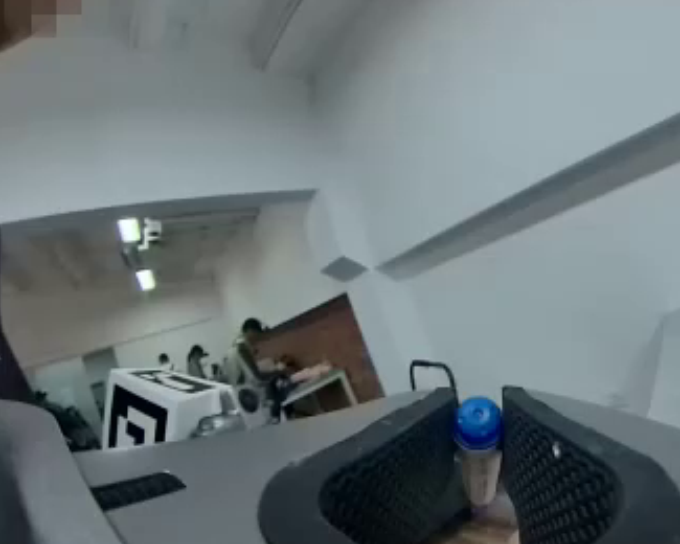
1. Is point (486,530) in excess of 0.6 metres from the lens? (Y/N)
Y
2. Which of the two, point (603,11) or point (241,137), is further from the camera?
Point (241,137)
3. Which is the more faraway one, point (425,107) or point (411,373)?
Point (411,373)
